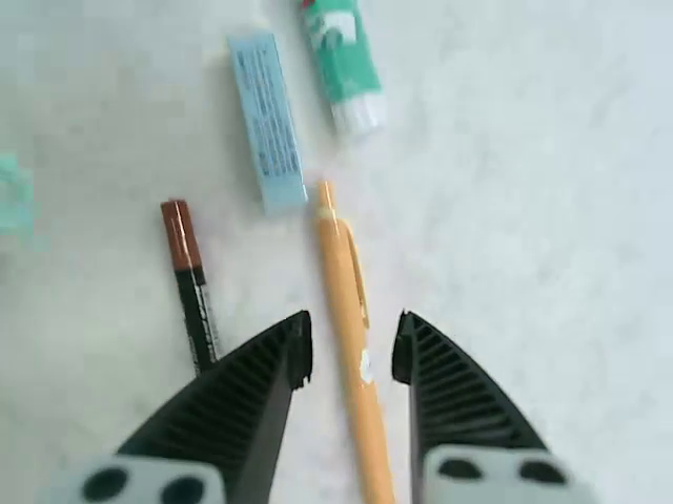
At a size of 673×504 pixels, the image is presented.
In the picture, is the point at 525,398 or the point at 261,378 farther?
the point at 525,398

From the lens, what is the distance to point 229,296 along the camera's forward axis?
19.2cm

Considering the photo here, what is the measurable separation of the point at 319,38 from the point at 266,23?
0.073 feet

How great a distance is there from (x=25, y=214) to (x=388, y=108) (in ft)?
0.48

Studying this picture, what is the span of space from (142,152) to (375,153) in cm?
9.1

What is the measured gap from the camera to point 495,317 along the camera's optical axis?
201 mm

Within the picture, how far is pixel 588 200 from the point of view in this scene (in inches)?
7.87

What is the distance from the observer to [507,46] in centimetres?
19.5

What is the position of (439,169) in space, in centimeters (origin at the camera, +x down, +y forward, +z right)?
(-3.4, 19.6, 3.8)

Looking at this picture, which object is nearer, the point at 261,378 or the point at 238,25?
the point at 261,378

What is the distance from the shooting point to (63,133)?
0.18 meters

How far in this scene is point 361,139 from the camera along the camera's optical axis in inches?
7.57

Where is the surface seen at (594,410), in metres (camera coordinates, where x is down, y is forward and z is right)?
(0.068, 0.205, 0.107)

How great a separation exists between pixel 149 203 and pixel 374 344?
10.7cm

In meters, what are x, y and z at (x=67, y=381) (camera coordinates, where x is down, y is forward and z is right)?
(0.050, 0.184, -0.108)

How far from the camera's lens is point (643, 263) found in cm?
20.5

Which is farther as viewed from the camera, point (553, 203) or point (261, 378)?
point (553, 203)

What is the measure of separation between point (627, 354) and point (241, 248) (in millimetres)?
171

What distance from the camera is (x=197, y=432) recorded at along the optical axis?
0.291 ft

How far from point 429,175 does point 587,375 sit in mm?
110

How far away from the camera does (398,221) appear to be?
0.20 m
